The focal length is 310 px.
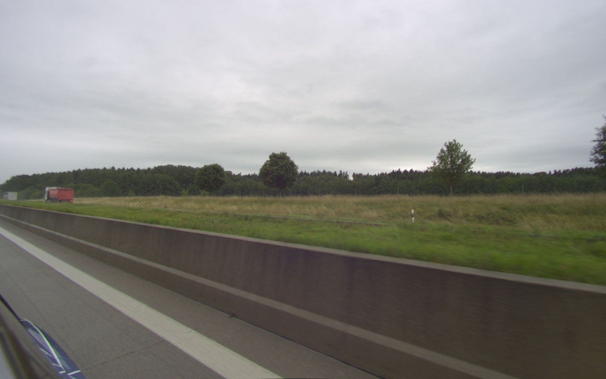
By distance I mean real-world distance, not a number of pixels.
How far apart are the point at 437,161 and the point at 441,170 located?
4.15ft

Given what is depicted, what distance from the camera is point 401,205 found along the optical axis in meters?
28.8

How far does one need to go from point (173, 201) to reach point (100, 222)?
5302cm

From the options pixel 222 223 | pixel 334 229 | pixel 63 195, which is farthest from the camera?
pixel 63 195

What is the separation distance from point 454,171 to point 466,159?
2.29m

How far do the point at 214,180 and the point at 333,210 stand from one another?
42119 mm

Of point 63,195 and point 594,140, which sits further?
point 63,195

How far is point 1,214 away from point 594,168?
50070mm

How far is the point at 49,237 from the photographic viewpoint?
10.4 m

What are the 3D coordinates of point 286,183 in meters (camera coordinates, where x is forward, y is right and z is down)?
(52.04, -1.98, -0.75)

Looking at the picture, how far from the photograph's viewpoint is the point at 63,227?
31.1 ft

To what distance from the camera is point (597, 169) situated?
31.2 metres

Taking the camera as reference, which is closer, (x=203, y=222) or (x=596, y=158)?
(x=203, y=222)

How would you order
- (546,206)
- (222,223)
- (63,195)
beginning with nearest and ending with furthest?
(222,223) < (546,206) < (63,195)

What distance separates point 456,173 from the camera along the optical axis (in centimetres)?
3792

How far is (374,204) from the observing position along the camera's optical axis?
3064 cm

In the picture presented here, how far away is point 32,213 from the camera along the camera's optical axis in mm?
12806

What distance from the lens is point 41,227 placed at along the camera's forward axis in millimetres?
11429

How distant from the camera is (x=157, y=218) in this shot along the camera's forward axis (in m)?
8.73

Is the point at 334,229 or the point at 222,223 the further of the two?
the point at 222,223

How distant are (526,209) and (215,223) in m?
23.6

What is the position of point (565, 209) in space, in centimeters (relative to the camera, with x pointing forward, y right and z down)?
(2104, 1785, 138)

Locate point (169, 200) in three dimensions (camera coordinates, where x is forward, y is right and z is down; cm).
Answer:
(5851, -2386, 211)
